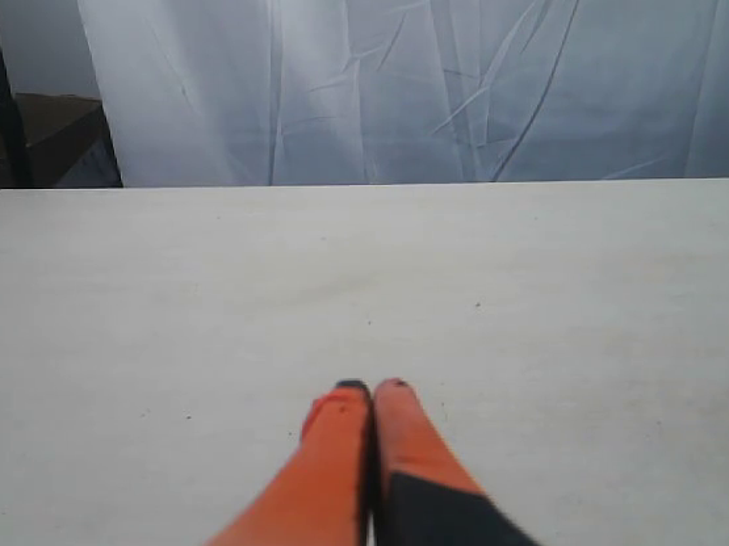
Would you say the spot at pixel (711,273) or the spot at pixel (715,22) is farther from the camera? The spot at pixel (715,22)
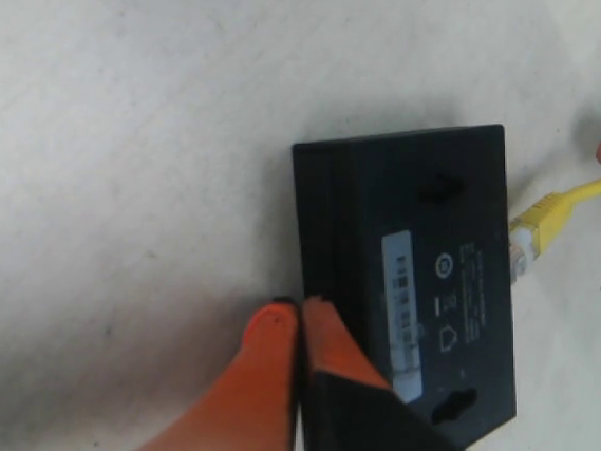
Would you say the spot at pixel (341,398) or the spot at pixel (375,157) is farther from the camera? The spot at pixel (375,157)
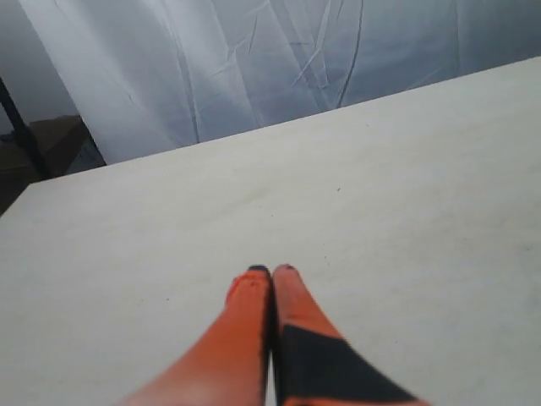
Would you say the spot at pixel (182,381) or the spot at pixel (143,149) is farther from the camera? The spot at pixel (143,149)
